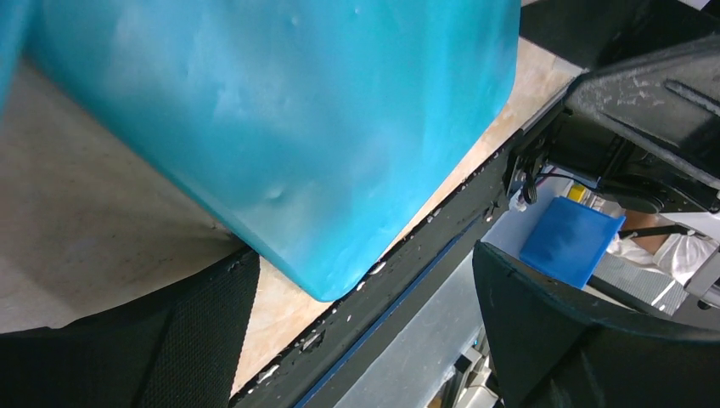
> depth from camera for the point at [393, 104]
15.4 centimeters
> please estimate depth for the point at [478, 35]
17.8 centimeters
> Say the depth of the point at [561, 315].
8.1 centimeters
